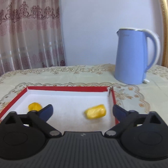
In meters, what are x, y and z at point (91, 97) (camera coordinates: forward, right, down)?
(0.307, 0.025, 0.044)

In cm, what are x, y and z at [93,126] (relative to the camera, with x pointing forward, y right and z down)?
(21.2, 2.3, 10.0)

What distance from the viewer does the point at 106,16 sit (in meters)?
0.88

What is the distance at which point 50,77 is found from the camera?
0.48 meters

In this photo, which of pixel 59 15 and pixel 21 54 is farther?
pixel 59 15

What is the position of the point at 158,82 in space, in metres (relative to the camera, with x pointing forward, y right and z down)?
(0.361, 0.357, -0.006)

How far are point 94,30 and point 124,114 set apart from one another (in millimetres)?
1147

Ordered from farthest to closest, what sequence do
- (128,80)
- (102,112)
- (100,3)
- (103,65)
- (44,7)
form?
(44,7), (100,3), (103,65), (128,80), (102,112)

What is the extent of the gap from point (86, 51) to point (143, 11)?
33.23 inches

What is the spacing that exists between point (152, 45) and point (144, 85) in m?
0.61

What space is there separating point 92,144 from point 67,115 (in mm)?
210

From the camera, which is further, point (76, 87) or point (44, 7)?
point (44, 7)

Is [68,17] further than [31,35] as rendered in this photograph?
Yes

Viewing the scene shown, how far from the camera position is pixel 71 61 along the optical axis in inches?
53.42

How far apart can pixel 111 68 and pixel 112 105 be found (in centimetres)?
32.8

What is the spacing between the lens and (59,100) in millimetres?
305

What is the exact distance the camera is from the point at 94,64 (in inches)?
48.47

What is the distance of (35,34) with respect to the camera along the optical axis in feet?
3.02

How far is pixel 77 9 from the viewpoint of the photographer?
953 mm

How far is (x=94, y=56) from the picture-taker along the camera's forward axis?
1.18m

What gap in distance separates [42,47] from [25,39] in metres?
0.28

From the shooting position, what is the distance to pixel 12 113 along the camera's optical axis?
72 millimetres

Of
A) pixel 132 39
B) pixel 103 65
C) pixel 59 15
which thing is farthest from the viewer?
pixel 59 15
